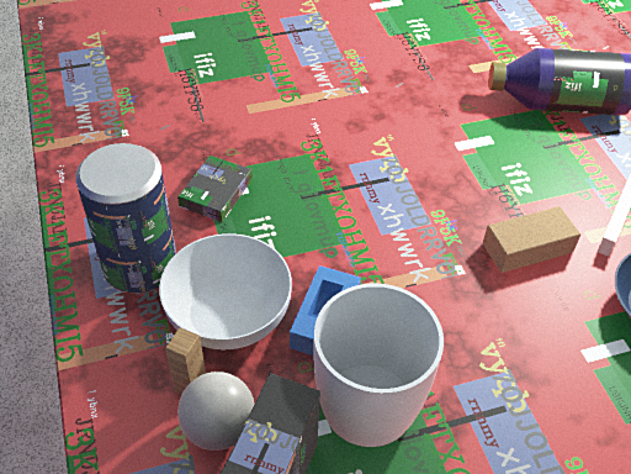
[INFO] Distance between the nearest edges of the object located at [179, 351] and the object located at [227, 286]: 1.1 cm
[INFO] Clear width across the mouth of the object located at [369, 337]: 8.4 cm
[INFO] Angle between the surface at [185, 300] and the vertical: 47°
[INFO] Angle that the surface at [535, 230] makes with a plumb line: 90°
